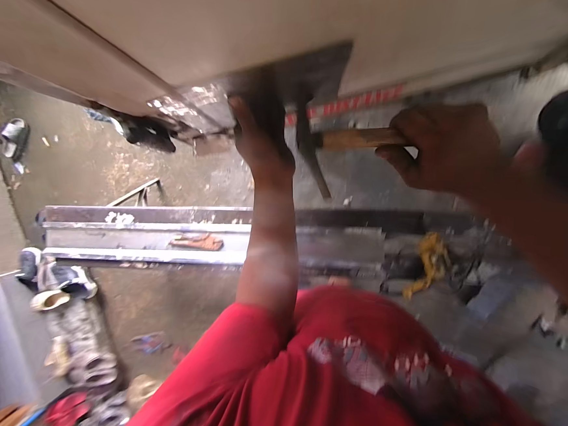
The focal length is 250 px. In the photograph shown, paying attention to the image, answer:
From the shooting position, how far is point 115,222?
1001 millimetres

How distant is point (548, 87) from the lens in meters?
1.189

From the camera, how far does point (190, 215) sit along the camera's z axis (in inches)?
38.61

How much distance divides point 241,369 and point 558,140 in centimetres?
148.5

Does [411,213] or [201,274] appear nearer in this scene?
[411,213]

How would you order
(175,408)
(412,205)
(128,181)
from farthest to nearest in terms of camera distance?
(128,181), (412,205), (175,408)

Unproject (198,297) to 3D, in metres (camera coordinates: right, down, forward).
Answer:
(-0.535, 0.527, 1.535)

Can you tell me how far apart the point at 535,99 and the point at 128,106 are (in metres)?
1.750

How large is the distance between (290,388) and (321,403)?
0.098ft

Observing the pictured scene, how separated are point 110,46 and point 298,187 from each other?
1.201m

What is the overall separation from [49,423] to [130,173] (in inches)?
57.64

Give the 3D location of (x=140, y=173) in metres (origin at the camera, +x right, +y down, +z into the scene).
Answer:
(-0.884, -0.243, 1.509)

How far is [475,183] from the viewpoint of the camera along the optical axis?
1.002 ft

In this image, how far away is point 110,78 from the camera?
0.253 meters

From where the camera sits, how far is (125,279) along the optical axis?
1425 mm

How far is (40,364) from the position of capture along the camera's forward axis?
139.2 cm

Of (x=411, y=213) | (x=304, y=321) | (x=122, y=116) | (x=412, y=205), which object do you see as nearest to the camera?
(x=122, y=116)

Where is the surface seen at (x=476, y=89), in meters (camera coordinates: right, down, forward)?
(1.004, -0.646, 1.279)

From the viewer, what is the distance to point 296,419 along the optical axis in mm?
206

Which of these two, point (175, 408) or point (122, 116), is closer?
point (175, 408)

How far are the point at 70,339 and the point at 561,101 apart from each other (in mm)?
2744

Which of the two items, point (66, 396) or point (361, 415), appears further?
point (66, 396)

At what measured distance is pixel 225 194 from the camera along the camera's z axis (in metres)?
1.468
